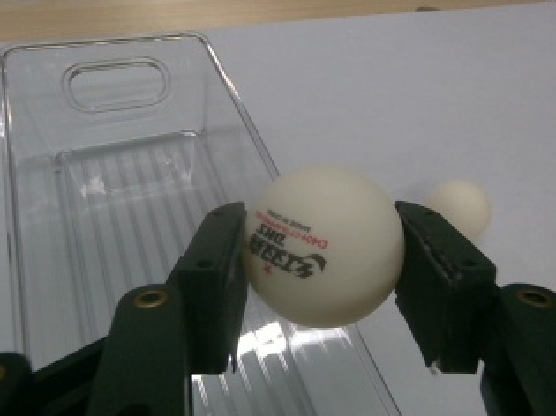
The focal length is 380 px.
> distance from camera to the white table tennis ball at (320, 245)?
I'd say 6.8 cm.
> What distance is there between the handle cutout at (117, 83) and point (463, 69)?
roughly 31.4 cm
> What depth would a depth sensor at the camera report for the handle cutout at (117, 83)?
It's roughly 25.7 cm from the lens.
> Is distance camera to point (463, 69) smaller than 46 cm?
Yes
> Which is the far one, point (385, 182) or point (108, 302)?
Point (385, 182).
